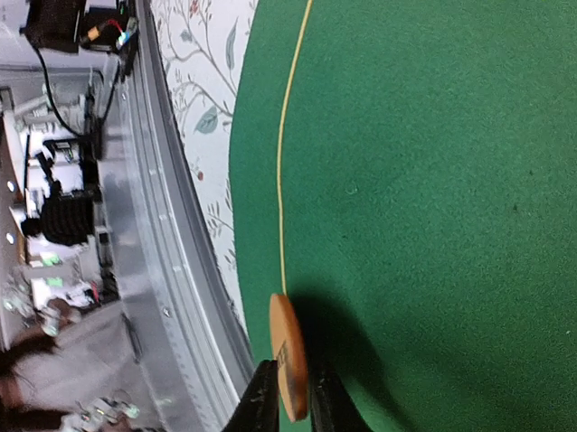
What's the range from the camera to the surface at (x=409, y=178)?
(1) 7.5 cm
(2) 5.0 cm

1

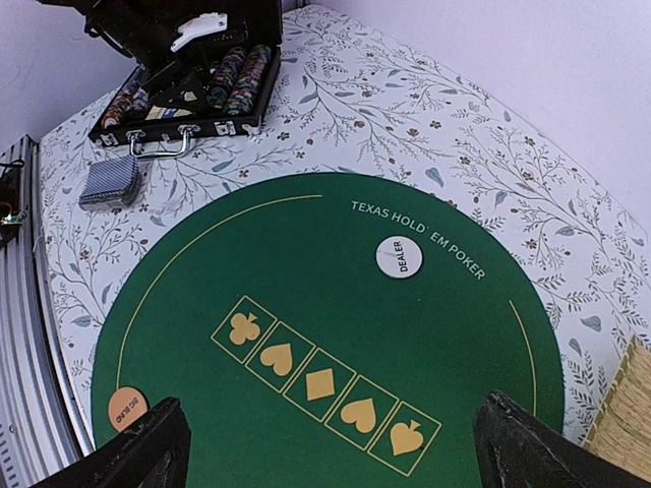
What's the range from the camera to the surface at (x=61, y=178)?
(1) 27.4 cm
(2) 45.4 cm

2

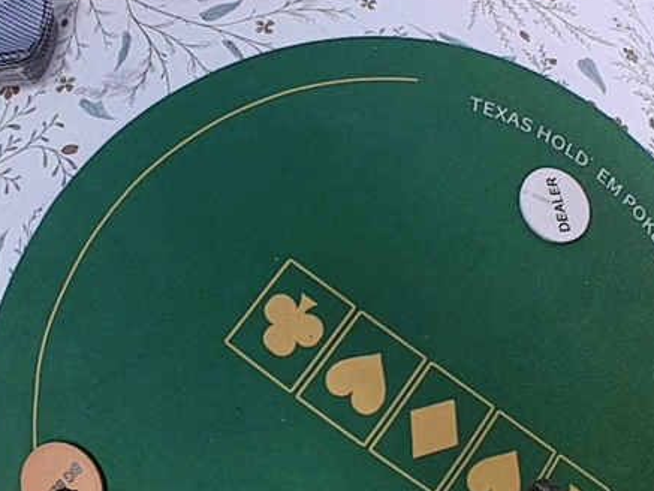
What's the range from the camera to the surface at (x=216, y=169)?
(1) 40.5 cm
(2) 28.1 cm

2

